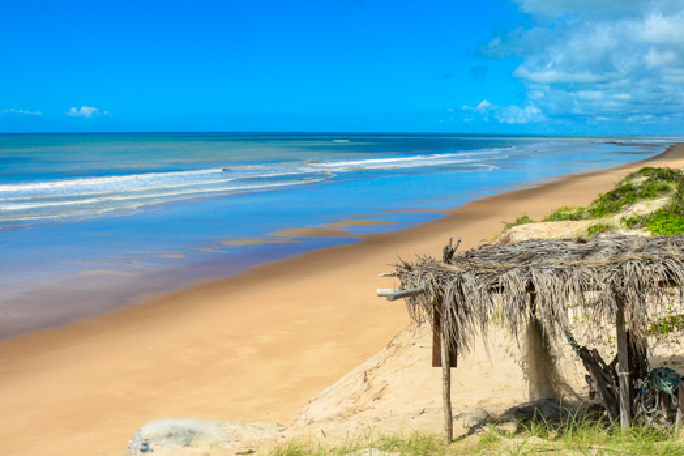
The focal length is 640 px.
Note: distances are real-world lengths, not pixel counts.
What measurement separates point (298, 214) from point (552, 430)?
19742mm

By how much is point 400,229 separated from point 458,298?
15943 mm

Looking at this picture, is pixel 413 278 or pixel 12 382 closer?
pixel 413 278

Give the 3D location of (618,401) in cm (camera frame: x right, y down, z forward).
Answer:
(313, 197, 712)

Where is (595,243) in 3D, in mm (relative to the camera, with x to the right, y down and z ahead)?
(2831, 176, 6977)

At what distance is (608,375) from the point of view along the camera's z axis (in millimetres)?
7220

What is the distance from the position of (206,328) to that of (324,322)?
221cm

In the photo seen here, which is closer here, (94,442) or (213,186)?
(94,442)

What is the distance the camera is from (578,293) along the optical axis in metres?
6.27

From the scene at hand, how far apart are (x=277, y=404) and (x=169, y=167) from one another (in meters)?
46.9

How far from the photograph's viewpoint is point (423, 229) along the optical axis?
886 inches

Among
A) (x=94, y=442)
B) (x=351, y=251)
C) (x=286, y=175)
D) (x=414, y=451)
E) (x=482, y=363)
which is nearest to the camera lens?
(x=414, y=451)

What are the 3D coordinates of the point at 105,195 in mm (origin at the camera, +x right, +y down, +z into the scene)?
(-12002, -1663, 33095)

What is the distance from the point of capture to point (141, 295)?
14325 mm

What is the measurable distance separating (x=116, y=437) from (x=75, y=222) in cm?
1735

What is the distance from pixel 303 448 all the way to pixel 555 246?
3.59 meters

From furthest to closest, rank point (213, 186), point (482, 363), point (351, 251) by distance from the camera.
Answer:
point (213, 186) → point (351, 251) → point (482, 363)

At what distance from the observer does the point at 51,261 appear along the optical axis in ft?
56.8

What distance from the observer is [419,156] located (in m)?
76.9

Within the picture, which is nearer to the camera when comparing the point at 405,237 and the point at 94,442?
the point at 94,442

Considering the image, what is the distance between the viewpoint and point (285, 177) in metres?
45.4

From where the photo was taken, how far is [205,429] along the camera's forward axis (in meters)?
8.04

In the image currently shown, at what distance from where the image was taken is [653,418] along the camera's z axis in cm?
675
